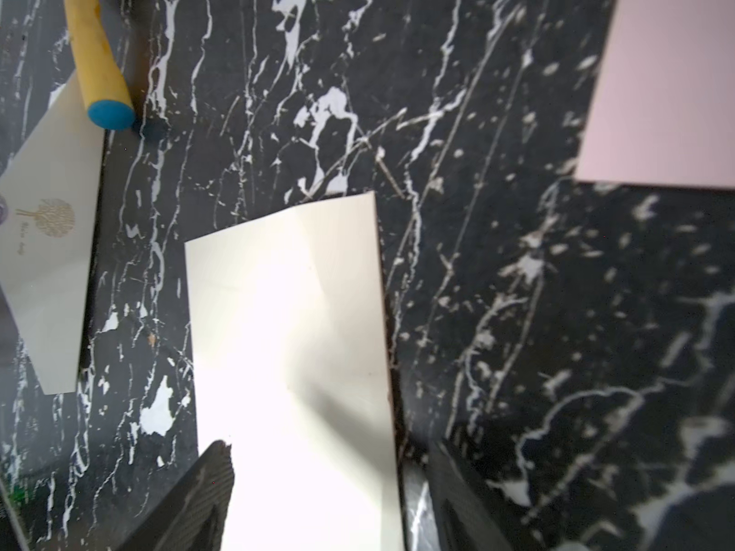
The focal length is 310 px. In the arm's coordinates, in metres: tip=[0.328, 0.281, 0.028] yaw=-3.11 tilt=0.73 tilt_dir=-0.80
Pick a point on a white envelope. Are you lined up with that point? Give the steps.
White envelope: pixel (285, 276)
Where the gripper would land if it went straight down: (360, 432)
Offset right in the image ≈ -0.034 m
Offset up in the image ≈ 0.053 m
Image right, in the arm's axes = (cos(yaw), sin(yaw)) = (cos(-3.11), sin(-3.11)) = (-1.000, -0.032)
Image up, in the arm's axes = (-sin(yaw), cos(yaw)) = (0.032, -1.000)
Move = offset right · image right + offset up · image up = -0.034 · (-1.000, -0.032) + 0.053 · (0.032, -1.000) = (0.036, -0.052) m
Goal = tip + move = (0.328, 0.281) + (0.036, -0.052) = (0.364, 0.229) m
Distance to move = √(0.036² + (-0.052)²) = 0.063 m
Lined up (within 0.02 m)? 0.063 ≥ 0.02, so no
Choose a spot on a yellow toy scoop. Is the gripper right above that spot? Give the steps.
Yellow toy scoop: pixel (104, 92)
Where the gripper would land if it went straight down: (360, 432)
Offset right in the image ≈ -0.154 m
Offset up in the image ≈ 0.154 m
Image right, in the arm's axes = (cos(yaw), sin(yaw)) = (cos(-3.11), sin(-3.11)) = (-1.000, -0.032)
Image up, in the arm's axes = (-sin(yaw), cos(yaw)) = (0.032, -1.000)
Move = offset right · image right + offset up · image up = -0.154 · (-1.000, -0.032) + 0.154 · (0.032, -1.000) = (0.159, -0.149) m
Goal = tip + move = (0.328, 0.281) + (0.159, -0.149) = (0.487, 0.132) m
Distance to move = √(0.159² + (-0.149)²) = 0.218 m
Lined up (within 0.02 m)? 0.218 ≥ 0.02, so no
